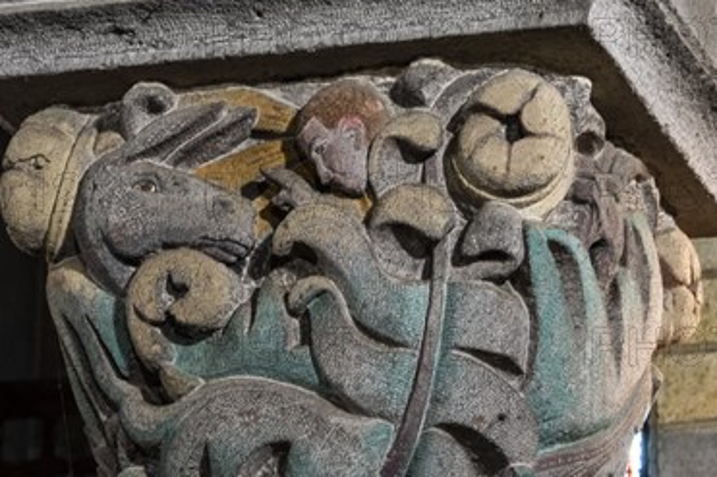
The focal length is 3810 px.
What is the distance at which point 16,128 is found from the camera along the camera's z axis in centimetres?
359

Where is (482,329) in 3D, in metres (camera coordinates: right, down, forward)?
(0.10, 0.08, 3.17)

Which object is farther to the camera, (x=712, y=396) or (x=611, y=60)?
(x=712, y=396)

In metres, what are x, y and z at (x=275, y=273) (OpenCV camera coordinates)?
(-0.07, 0.03, 3.23)

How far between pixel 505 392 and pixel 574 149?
0.99ft

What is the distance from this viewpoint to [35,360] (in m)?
11.4

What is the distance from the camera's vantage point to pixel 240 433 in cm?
314

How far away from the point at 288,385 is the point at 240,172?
0.27 meters

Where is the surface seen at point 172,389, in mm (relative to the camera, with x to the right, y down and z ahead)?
(-157, 128, 3227)

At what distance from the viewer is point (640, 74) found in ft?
11.2

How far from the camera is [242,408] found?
315cm

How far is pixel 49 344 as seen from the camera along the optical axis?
1146 cm

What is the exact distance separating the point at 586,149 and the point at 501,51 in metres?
0.18

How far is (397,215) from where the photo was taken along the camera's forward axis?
3200mm

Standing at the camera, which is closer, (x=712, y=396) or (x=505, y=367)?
(x=505, y=367)

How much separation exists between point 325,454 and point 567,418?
0.77 ft

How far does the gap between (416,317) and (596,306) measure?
20cm

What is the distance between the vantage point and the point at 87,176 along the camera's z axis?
337cm

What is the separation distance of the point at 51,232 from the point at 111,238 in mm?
120

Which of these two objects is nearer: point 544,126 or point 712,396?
point 544,126

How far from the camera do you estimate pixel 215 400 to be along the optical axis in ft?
10.4
